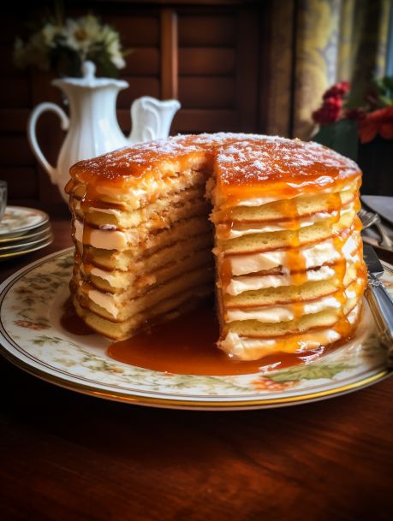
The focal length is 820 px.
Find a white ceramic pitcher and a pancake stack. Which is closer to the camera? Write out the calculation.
White ceramic pitcher: pixel (98, 121), depth ≈ 98.2 cm
Pancake stack: pixel (252, 239), depth ≈ 57.1 cm
Comparison: 57.1 < 98.2
Closer to the camera: pancake stack
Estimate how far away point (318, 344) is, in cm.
58.0
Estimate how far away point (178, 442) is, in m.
0.475
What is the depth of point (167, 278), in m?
0.675
